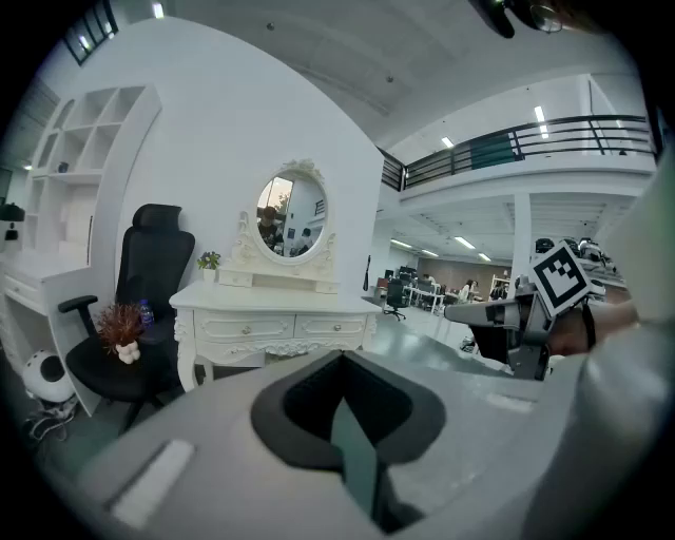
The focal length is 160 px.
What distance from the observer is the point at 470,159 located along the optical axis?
205.0 cm

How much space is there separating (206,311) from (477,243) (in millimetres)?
6206

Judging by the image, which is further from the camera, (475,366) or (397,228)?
(397,228)

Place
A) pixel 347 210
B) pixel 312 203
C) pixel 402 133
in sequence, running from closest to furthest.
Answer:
1. pixel 312 203
2. pixel 347 210
3. pixel 402 133

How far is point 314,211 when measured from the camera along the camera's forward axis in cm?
105.9

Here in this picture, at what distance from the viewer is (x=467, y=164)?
2.121 metres

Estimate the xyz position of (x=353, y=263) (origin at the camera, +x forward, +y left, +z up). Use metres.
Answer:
(1.250, -0.119, 0.057)

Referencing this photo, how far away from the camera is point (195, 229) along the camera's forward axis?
2.450 feet

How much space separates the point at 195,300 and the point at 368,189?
1348 millimetres

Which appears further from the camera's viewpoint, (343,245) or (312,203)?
(343,245)

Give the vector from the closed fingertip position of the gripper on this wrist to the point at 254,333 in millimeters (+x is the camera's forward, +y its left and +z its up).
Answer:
(444, 335, -194)

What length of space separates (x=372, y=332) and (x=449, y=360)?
2158 millimetres

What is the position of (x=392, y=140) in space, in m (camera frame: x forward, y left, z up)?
(3.378, -1.418, 3.408)

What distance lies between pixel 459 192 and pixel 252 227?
9.690 ft

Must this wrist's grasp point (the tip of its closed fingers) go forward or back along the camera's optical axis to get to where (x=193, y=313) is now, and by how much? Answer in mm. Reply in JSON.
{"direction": "forward", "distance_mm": 325}

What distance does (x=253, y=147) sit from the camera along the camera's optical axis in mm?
812

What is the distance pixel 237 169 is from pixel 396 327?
3.577 m

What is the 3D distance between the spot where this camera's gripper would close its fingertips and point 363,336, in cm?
81.6

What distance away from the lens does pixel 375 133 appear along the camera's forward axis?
10.670ft

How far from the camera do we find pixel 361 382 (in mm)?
82

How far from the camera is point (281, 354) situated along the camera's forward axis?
2.011 ft

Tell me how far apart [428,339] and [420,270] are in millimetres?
3222

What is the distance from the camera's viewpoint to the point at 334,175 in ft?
3.507

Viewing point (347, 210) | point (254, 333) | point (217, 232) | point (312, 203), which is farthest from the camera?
point (347, 210)

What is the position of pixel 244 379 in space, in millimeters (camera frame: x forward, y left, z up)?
(62, 46, -53)

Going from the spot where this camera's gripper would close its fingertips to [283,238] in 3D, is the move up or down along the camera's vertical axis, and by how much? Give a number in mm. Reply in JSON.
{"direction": "up", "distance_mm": 255}

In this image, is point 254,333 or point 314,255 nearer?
point 254,333
